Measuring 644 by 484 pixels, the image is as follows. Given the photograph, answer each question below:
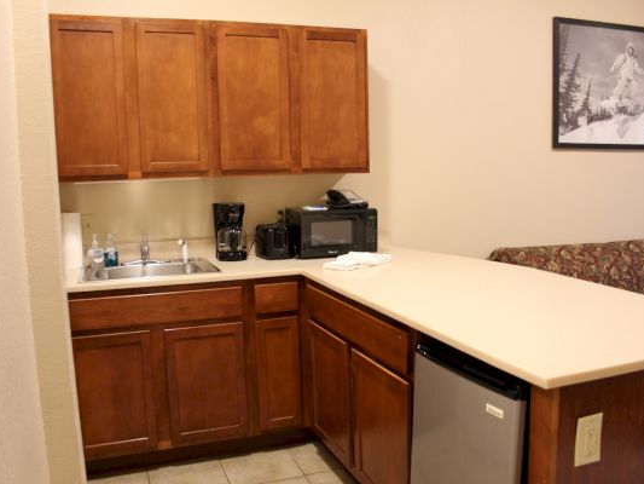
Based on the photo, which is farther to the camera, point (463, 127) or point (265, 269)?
point (463, 127)

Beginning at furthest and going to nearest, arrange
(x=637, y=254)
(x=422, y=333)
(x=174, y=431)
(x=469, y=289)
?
1. (x=637, y=254)
2. (x=174, y=431)
3. (x=469, y=289)
4. (x=422, y=333)

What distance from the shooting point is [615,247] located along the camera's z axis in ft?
12.7

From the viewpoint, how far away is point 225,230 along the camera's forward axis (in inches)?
118

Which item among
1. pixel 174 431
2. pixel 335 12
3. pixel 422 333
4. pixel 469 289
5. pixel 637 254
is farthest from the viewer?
pixel 637 254

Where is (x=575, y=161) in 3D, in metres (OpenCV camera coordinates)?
(1.76, -0.56, 3.95)

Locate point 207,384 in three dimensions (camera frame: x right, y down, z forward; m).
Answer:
(-0.54, 0.66, 2.65)

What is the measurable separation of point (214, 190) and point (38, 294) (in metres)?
1.82

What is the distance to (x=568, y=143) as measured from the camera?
3900mm

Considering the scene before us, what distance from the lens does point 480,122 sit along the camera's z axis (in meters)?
3.68

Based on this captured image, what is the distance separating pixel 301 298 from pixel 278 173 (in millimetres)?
664

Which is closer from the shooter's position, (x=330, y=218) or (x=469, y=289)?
(x=469, y=289)

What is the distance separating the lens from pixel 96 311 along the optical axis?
245 centimetres

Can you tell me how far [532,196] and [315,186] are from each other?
5.10ft

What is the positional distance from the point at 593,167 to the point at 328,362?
2.65 meters

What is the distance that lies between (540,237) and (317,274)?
2.04 m

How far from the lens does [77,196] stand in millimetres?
2931

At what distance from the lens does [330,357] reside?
8.05ft

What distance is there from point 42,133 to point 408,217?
2.51 meters

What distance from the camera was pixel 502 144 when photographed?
12.3 ft

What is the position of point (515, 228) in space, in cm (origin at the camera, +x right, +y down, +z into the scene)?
(130, -9, 385)

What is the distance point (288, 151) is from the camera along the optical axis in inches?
115
